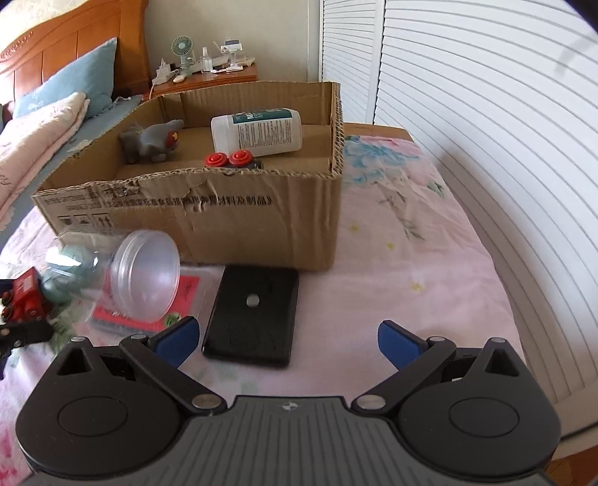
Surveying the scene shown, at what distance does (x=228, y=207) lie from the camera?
0.152 meters

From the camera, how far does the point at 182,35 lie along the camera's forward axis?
0.968 meters

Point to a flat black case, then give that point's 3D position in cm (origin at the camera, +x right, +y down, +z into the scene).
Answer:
(254,314), at (-2.1, 3.5, 16.4)

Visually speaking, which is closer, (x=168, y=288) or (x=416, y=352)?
(x=416, y=352)

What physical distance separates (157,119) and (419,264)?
37.0 cm

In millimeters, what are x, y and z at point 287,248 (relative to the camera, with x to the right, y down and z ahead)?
(-2, -5, 171)

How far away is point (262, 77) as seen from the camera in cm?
123.4

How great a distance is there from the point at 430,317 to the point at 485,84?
35.2 centimetres

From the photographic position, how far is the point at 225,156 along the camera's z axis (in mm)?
215

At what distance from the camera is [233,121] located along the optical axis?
22.8cm

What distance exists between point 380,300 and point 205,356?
4.50 inches

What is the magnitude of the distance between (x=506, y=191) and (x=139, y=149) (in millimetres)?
458

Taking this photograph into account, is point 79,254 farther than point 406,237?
No

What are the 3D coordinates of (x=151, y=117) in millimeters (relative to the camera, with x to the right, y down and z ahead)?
(-190, -189, 312)

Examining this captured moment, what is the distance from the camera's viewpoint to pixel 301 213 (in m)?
0.149

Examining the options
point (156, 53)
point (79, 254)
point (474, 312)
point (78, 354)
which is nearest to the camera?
point (78, 354)

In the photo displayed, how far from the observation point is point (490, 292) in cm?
16.7

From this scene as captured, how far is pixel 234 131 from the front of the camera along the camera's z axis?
230 millimetres
